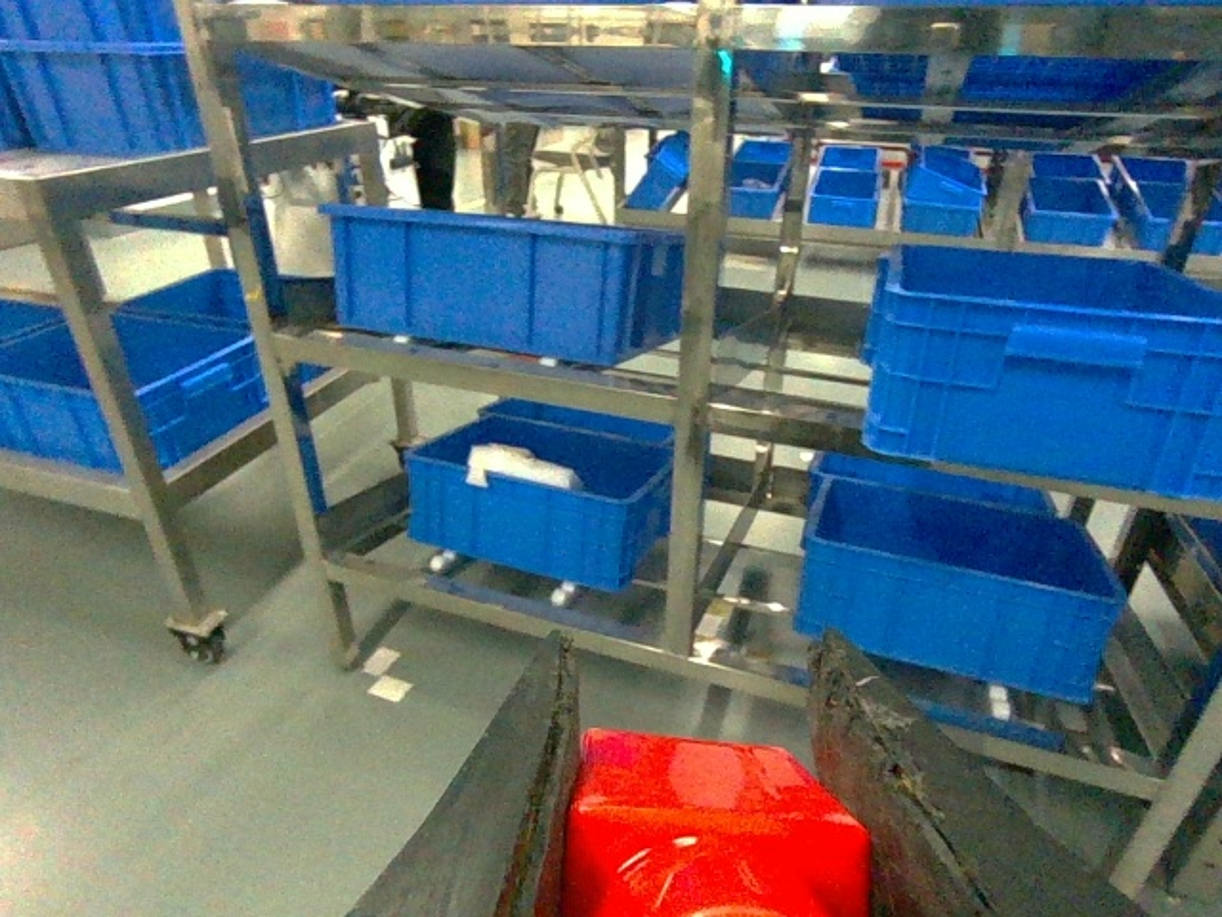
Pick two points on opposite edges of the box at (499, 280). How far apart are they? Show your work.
True span ~ 17.0 cm
Endpoints: (494, 345), (505, 218)
Span in pixels = sqrt((505 - 494)**2 + (345 - 218)**2) = 127 px
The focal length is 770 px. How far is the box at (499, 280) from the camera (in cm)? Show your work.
Distance = focal length * true span / span in pixels = 770 * 17.0 / 127 = 103.1 cm
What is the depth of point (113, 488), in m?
1.312
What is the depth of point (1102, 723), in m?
1.065
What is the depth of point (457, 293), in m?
1.050
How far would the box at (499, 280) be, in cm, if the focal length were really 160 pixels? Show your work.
Distance = focal length * true span / span in pixels = 160 * 17.0 / 127 = 21.4 cm
